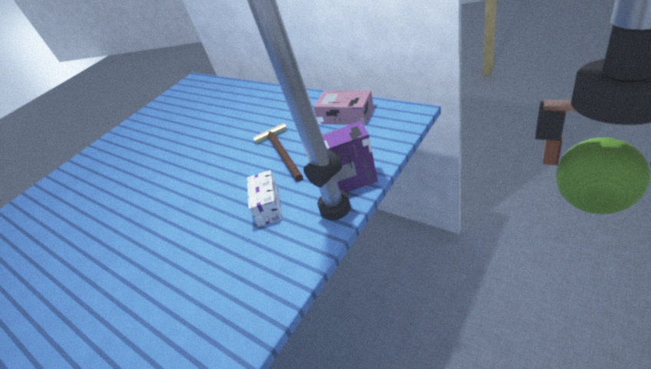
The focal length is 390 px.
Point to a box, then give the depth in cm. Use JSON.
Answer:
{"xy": [352, 156], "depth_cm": 93.3}

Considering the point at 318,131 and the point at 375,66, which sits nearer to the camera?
the point at 318,131

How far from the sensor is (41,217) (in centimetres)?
124.3

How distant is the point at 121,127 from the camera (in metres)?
1.571

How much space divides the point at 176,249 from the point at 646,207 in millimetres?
1831

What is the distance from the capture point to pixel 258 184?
998 millimetres

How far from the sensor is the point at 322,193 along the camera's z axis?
0.908m

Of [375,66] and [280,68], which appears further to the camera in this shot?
[375,66]

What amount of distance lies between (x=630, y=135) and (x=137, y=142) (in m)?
2.264

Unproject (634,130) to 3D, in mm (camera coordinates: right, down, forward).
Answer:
(1546, -271, 1949)

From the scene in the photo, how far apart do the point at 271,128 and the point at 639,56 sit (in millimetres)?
1029

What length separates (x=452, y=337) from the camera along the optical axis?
1.426 meters

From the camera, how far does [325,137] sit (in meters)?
0.933

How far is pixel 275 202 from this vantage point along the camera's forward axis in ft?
3.140

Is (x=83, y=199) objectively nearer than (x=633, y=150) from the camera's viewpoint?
No

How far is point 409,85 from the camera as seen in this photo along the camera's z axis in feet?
4.431

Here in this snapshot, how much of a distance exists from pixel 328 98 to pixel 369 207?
442 millimetres

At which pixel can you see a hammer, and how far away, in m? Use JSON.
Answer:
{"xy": [280, 148], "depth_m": 1.167}

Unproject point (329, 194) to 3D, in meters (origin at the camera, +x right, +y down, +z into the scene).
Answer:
(0.010, 0.024, 0.903)
